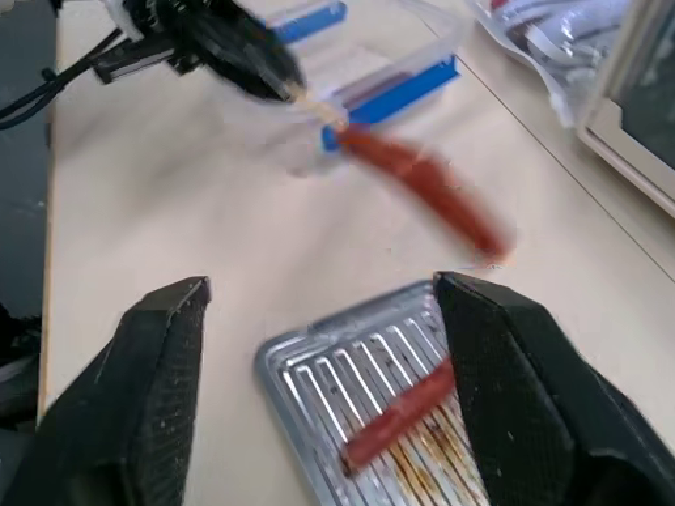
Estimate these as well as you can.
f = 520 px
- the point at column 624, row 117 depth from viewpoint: 37 cm.
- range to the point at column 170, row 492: 7 cm.
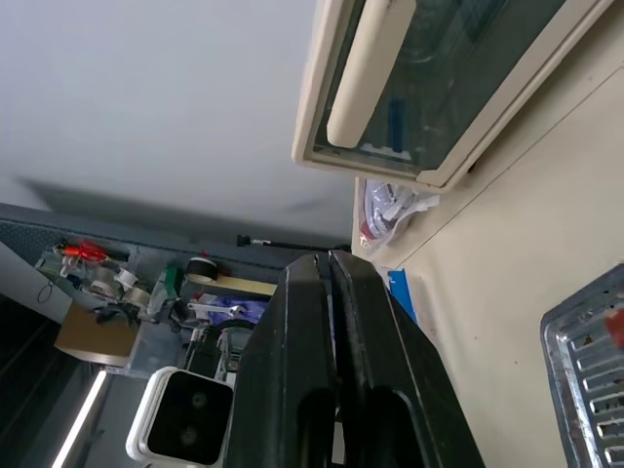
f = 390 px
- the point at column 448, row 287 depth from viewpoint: 42 cm.
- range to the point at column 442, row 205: 47 cm.
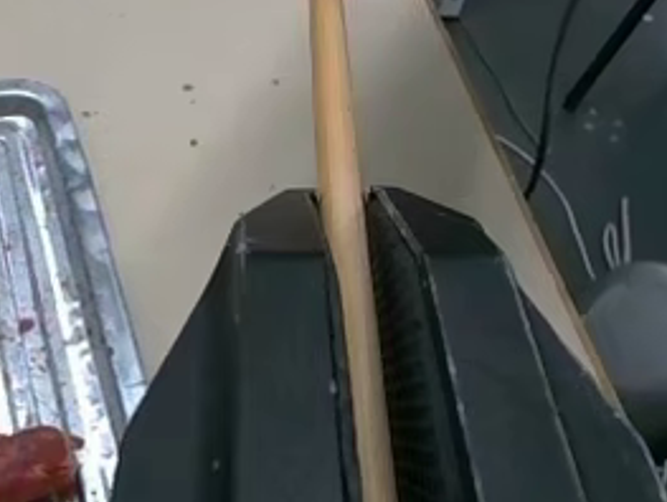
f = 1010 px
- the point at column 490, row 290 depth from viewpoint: 8 cm.
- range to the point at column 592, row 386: 7 cm.
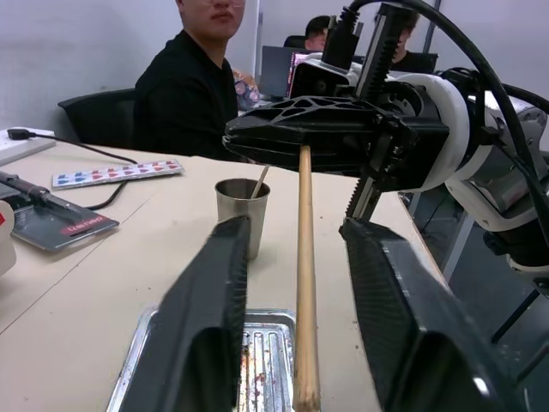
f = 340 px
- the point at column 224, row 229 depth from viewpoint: 8 cm.
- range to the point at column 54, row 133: 77 cm.
